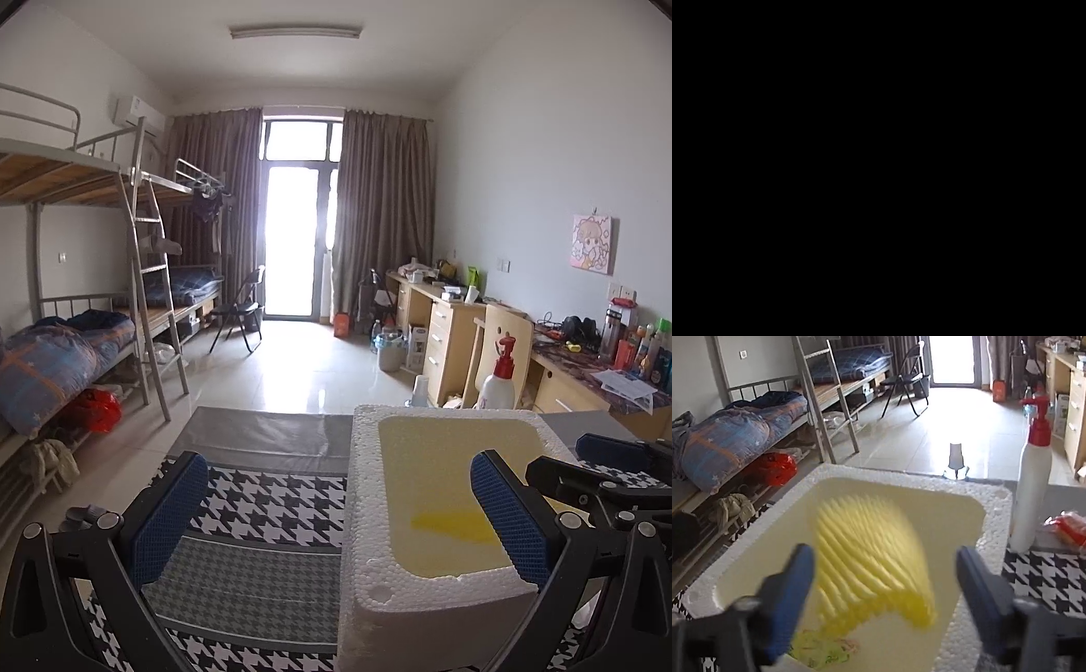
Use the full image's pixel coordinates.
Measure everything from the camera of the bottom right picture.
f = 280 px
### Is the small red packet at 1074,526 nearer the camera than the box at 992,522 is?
nope

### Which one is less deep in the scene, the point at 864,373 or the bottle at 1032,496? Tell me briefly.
It's the bottle at 1032,496.

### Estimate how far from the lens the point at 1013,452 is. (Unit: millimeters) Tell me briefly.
Maybe 1984 millimeters.

